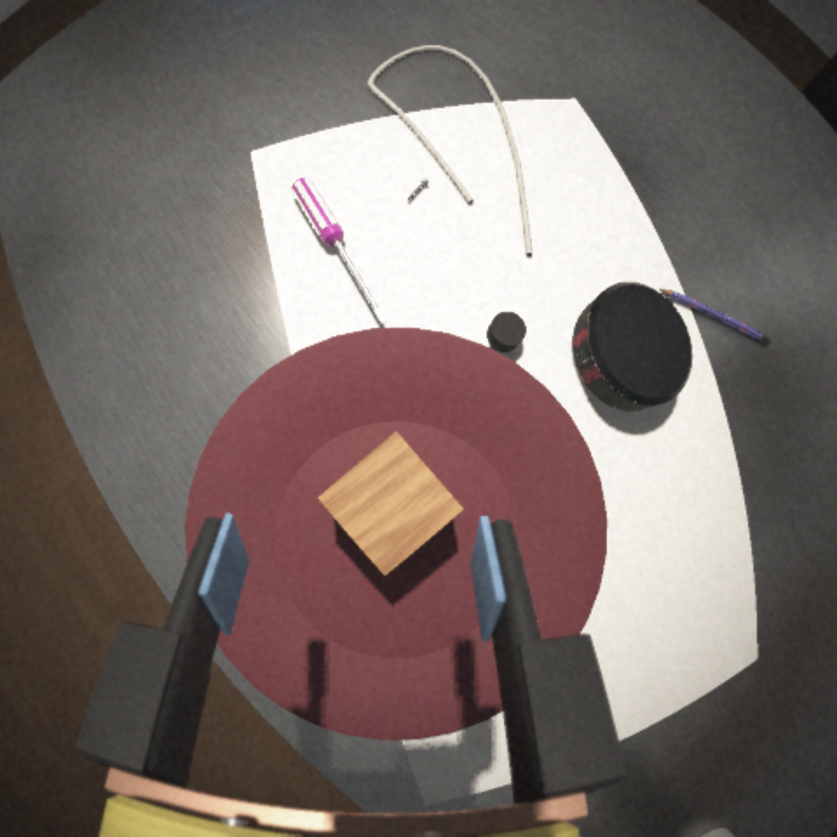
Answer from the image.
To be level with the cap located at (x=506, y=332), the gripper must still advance 16.6 cm.
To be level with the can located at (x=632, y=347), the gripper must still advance 14.2 cm.
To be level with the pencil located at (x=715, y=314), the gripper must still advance 19.0 cm.
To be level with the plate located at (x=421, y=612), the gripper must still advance 5.8 cm.
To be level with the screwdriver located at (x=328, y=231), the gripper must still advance 21.5 cm.
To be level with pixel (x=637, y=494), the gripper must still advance 10.6 cm.
